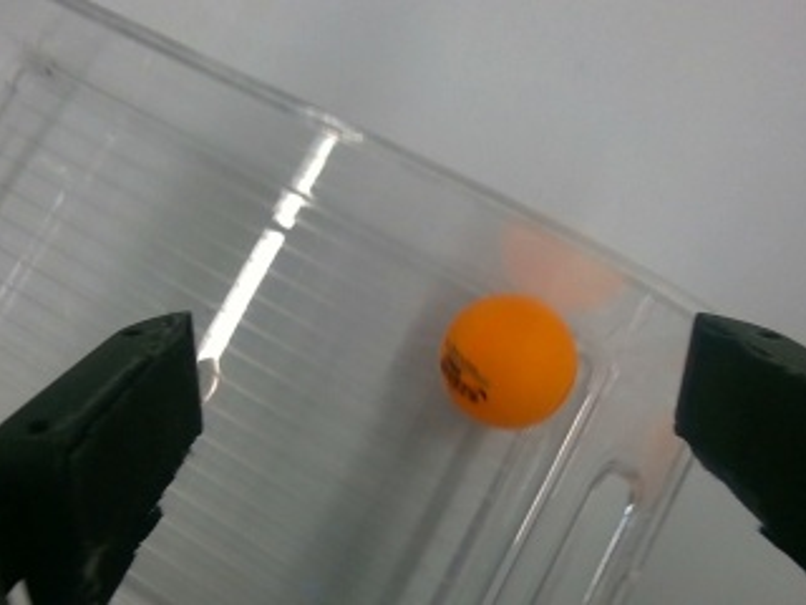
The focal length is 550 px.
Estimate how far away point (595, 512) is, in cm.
18.5
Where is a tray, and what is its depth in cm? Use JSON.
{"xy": [107, 228], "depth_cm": 20.7}
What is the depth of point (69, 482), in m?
0.061
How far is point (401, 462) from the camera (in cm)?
19.0
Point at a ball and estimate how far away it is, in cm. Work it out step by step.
Location: (510, 361)
Endpoints: (508, 293), (508, 429)
Apparent span = 429 − 293 = 136 px
Real span ≈ 3.9 cm
Depth = focal length × real span / apparent span = 550 × 3.9 / 136 = 15.8 cm
